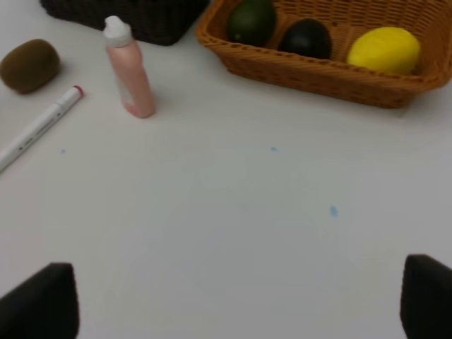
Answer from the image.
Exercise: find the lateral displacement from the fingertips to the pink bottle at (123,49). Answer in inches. left: 4.5
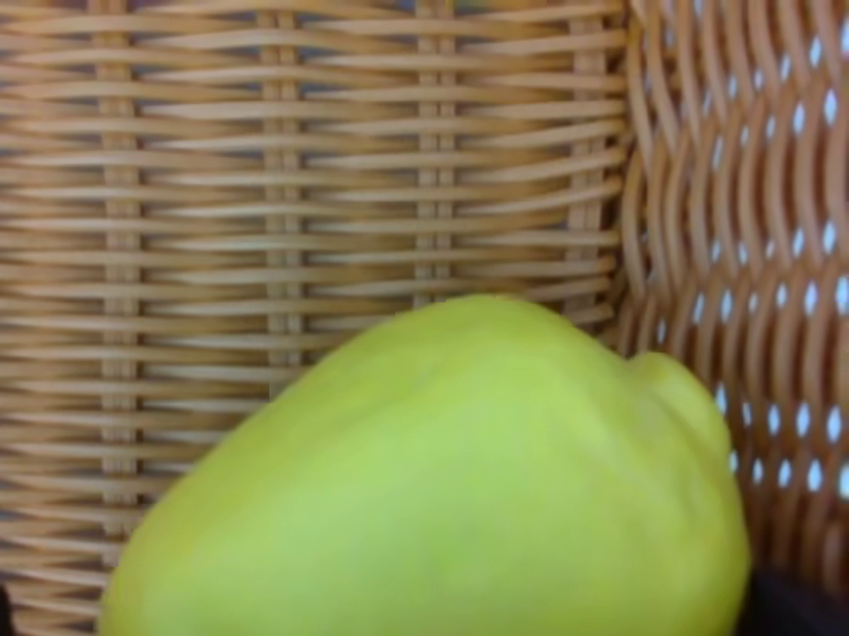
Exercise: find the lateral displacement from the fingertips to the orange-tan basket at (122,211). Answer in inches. left: 1.6
